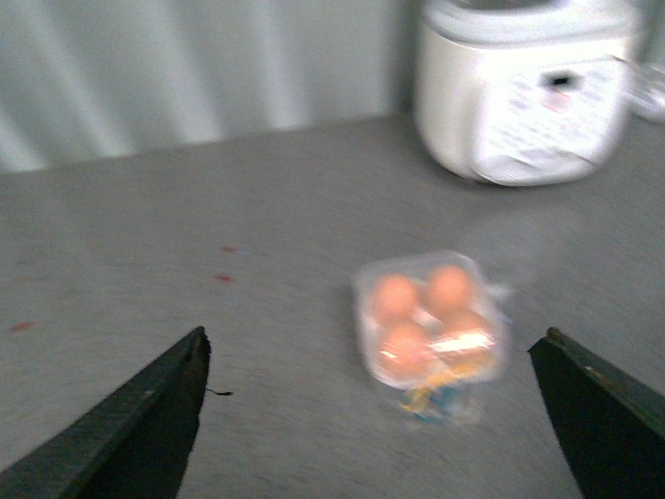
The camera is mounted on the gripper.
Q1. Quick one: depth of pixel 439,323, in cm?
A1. 30.6 cm

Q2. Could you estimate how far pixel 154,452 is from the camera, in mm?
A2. 74 mm

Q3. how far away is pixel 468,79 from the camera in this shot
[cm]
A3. 42.2 cm

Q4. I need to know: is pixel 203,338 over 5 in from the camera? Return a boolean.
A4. false

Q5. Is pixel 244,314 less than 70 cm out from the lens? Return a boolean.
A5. true

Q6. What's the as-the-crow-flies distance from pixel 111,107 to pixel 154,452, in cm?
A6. 70.9 cm

